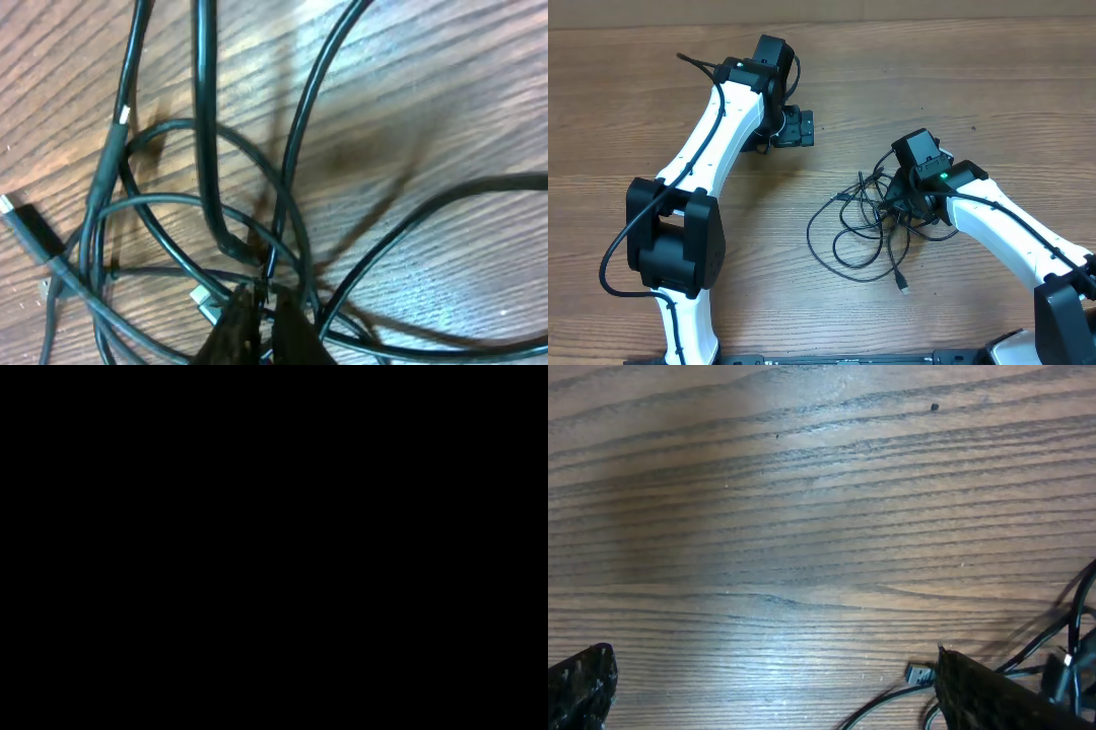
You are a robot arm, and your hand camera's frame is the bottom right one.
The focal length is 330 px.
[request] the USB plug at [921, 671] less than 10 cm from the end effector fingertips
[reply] no
